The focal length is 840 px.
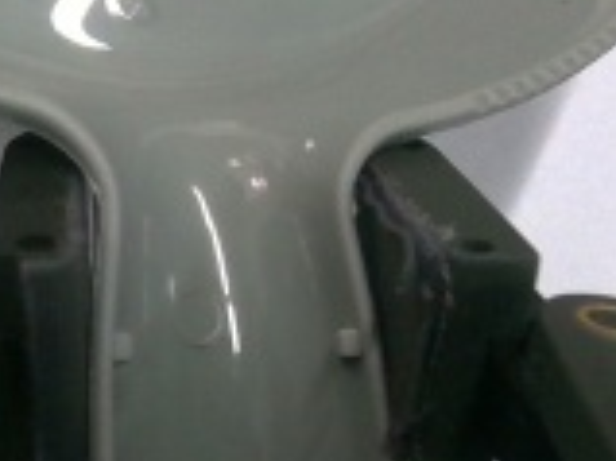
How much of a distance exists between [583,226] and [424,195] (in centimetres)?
7.9

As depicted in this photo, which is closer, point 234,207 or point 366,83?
point 234,207

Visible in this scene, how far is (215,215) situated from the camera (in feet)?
0.338

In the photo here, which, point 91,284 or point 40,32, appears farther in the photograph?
point 40,32

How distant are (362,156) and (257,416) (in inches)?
1.35

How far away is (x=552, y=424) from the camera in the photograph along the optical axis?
0.079 metres

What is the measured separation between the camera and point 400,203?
9.7 centimetres

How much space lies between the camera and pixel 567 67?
122 millimetres

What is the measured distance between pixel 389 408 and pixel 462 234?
0.021 meters

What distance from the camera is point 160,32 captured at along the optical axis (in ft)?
0.433

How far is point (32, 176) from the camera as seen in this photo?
0.096 metres

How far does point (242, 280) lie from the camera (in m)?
0.100

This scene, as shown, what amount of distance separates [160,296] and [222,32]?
0.179 feet

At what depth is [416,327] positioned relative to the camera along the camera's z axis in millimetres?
90

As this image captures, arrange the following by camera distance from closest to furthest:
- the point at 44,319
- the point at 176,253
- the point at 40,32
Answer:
the point at 44,319
the point at 176,253
the point at 40,32

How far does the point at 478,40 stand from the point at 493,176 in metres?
0.038

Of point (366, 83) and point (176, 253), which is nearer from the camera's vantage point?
point (176, 253)

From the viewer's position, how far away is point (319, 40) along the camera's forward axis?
13.9 centimetres

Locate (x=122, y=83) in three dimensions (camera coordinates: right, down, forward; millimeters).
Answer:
(-28, -22, 123)

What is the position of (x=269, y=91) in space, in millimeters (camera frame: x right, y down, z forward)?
(-6, -20, 125)

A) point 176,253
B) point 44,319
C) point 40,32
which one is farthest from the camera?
point 40,32

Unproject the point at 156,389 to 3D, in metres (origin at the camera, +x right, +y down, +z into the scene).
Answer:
(-0.017, 0.018, 0.092)

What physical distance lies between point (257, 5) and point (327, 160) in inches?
1.67
